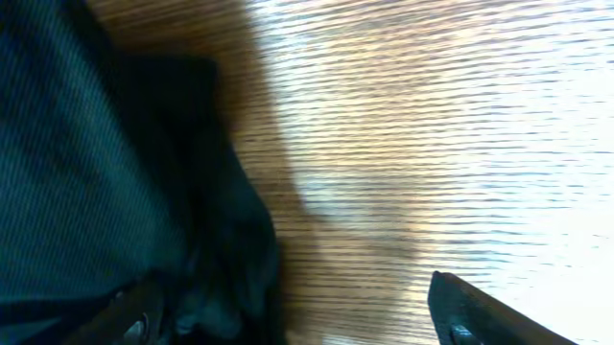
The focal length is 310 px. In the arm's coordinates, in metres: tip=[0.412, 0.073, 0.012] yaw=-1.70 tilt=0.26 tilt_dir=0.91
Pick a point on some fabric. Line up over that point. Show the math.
Fabric: pixel (130, 202)
Where the gripper would land: (318, 246)
Gap right in the picture ≈ -0.042 m
Gap up in the picture ≈ 0.030 m
Picture right, in the arm's axes = (cos(yaw), sin(yaw)) = (cos(-1.70), sin(-1.70)) = (-0.129, -0.992)
Picture up, in the arm's axes = (-sin(yaw), cos(yaw)) = (0.992, -0.129)
Move = gap right * picture right + gap up * picture up = -0.042 * (-0.129, -0.992) + 0.030 * (0.992, -0.129) = (0.035, 0.038) m
Target = tip + move = (0.412, 0.073) + (0.035, 0.038) = (0.447, 0.111) m
Length of the move = sqrt(0.035^2 + 0.038^2) = 0.052 m
Lined up before the move (within 0.02 m)? 0.052 >= 0.02, so no
